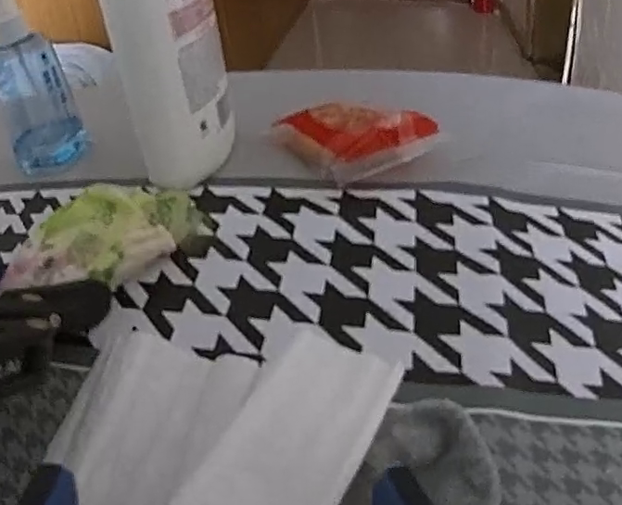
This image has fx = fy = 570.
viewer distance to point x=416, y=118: 0.284 metres
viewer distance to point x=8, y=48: 0.281 metres
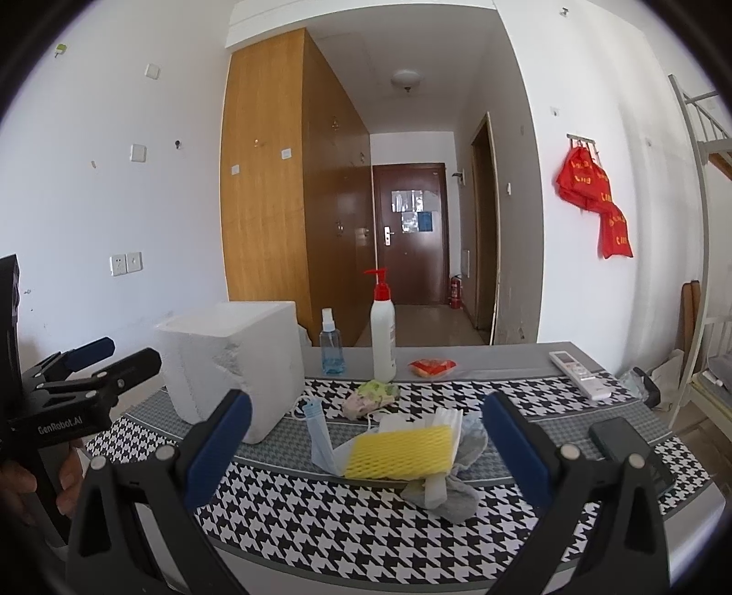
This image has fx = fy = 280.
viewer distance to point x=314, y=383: 0.502 metres
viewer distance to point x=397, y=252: 3.864 metres
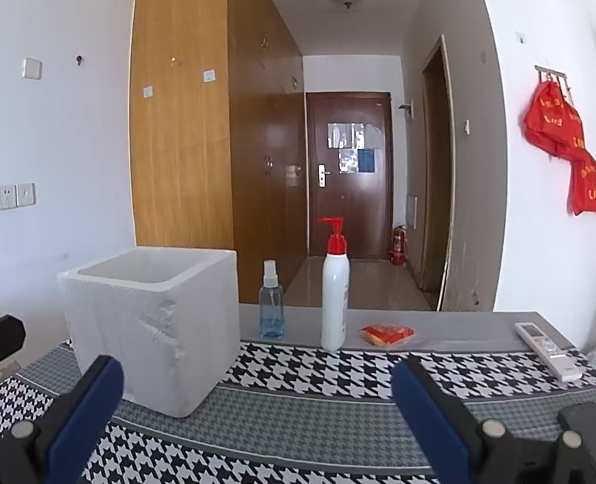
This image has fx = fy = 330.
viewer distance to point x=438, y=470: 0.068 metres
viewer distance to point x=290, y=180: 2.927 metres
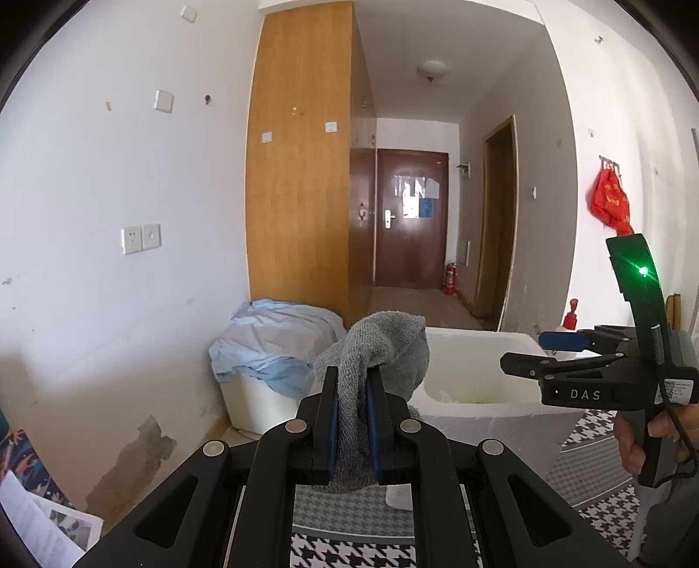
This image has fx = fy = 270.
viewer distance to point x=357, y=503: 0.247 metres
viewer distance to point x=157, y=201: 0.724 metres
